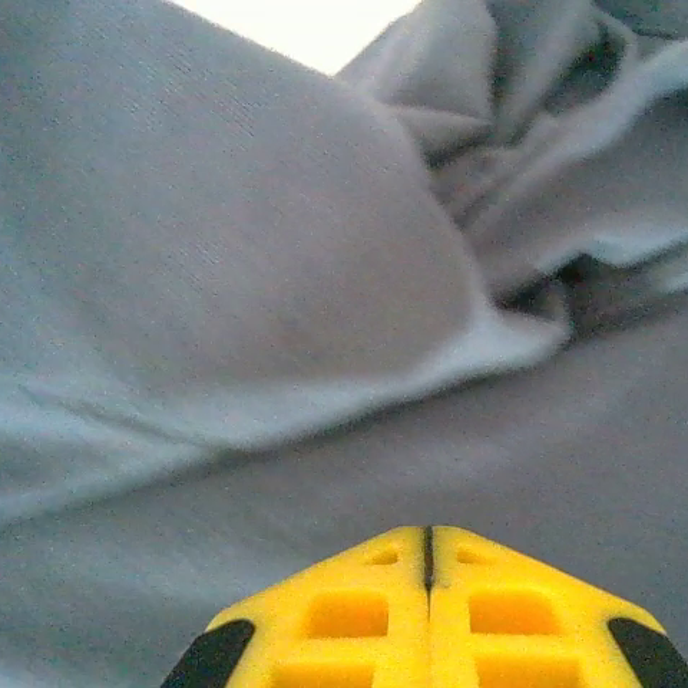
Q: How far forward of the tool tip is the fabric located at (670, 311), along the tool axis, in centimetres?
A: 8.3
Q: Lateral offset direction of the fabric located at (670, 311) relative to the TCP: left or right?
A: right
